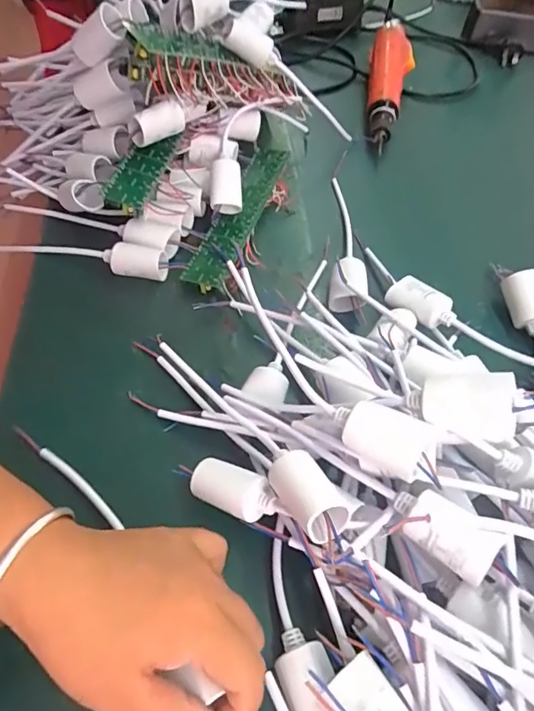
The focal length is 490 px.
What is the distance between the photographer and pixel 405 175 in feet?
2.250

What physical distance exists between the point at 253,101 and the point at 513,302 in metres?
0.312

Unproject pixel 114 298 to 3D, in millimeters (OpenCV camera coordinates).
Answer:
(-132, -50, 422)

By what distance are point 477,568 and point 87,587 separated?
18.5 centimetres

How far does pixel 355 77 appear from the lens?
2.172ft

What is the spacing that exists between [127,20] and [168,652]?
45.9cm

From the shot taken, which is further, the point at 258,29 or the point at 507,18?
the point at 507,18

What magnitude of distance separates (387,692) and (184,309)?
292mm

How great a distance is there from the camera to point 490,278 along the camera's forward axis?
45.4 centimetres

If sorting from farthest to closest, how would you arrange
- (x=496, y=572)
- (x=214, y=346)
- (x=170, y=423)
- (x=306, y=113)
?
(x=306, y=113), (x=214, y=346), (x=170, y=423), (x=496, y=572)

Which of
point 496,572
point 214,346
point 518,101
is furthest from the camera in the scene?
point 518,101

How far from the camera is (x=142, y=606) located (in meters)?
0.217

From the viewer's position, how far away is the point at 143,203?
0.417 meters

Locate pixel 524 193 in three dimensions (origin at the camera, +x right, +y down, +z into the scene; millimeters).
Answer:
(349, -222, 679)

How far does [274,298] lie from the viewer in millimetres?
385

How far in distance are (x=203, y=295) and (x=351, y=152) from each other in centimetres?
29.0

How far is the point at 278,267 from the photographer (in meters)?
0.446

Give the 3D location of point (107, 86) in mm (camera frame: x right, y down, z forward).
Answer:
(-149, -252, 448)

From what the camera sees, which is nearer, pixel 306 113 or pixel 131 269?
pixel 131 269

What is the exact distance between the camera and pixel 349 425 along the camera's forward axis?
28.0cm

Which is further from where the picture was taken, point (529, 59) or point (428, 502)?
point (529, 59)

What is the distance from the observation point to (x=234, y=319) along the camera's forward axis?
413 mm

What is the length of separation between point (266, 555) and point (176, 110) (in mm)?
357
